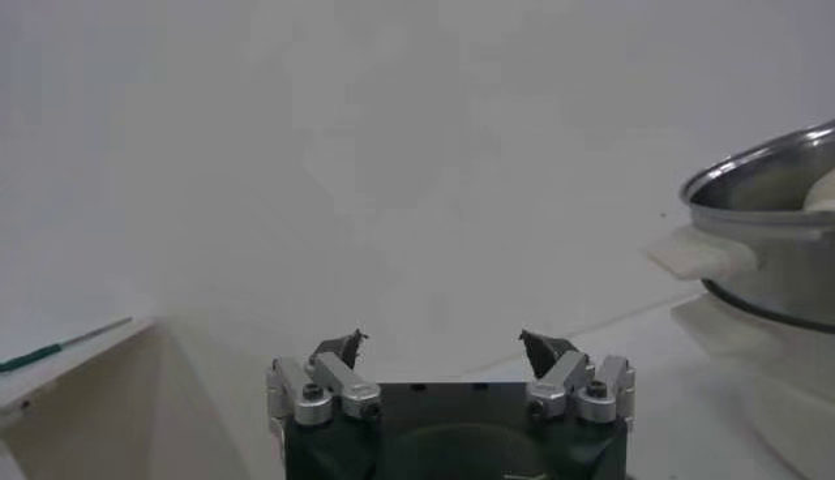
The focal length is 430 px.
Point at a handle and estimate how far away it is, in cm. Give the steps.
Position in the image: (694, 253)
Opposite edges: (646, 253), (754, 253)
Apparent size = 754 − 646 = 108 px
Actual size ≈ 7.4 cm
Depth = focal length × actual size / apparent size = 430 × 7.4 / 108 = 29.5 cm
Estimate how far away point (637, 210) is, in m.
0.624
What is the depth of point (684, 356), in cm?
51.8
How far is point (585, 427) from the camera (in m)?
0.143
